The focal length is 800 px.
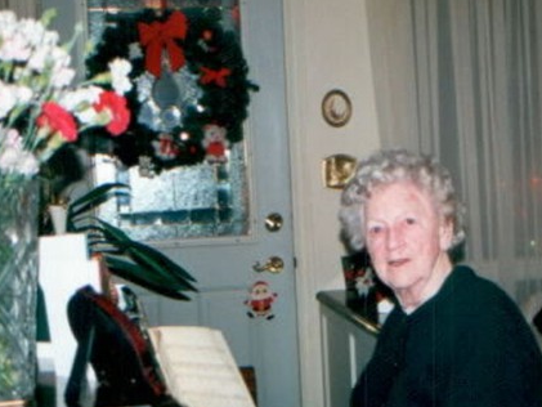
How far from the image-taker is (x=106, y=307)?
3.15 feet

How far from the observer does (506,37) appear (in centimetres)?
341

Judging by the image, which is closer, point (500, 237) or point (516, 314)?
point (516, 314)

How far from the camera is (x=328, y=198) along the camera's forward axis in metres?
3.42

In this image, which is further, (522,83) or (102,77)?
(522,83)

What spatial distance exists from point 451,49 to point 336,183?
74 cm

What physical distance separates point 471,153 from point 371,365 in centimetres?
211

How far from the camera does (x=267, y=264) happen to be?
3419 mm

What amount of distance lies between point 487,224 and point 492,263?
0.56ft

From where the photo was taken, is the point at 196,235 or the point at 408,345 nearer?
the point at 408,345

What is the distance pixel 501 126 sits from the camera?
342 cm

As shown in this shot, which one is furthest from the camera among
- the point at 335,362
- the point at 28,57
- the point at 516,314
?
the point at 335,362

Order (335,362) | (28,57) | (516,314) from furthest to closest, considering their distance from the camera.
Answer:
(335,362) > (516,314) > (28,57)

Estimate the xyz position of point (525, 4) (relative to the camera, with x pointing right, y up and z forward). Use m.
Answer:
(1.08, 0.84, 3.41)

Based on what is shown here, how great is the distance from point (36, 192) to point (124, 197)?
239 centimetres

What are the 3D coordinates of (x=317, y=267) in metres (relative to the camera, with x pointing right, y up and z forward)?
(0.20, -0.27, 3.42)

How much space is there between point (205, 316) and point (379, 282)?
2.54ft

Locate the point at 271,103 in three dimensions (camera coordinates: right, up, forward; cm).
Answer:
(0, 42, 339)

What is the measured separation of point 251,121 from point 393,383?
2.16 metres

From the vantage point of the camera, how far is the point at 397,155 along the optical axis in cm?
147

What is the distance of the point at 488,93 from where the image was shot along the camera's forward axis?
3.41 m

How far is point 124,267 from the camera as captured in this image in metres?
2.47

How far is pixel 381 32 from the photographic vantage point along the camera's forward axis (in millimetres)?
3341
